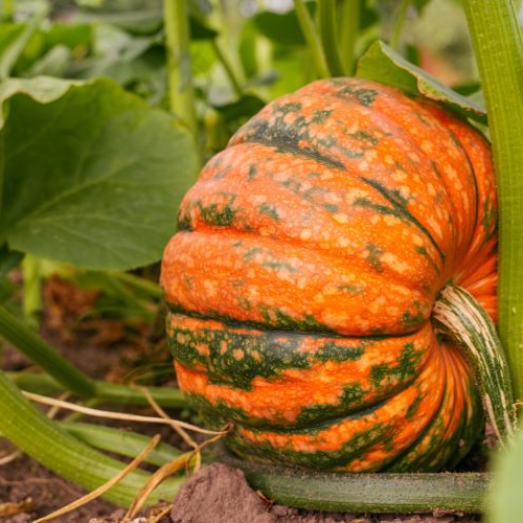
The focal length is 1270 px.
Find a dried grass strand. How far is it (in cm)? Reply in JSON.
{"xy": [118, 413], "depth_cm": 88.0}
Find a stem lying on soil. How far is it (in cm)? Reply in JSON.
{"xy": [367, 489], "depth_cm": 78.0}
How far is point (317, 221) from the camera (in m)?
0.772
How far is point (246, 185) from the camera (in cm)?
80.5
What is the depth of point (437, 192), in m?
0.791
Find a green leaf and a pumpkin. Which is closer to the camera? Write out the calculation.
Green leaf: pixel (412, 80), depth ≈ 89.2 cm
Pumpkin: pixel (334, 279), depth ≈ 76.2 cm
Depths: 76.2 < 89.2
Closer: pumpkin
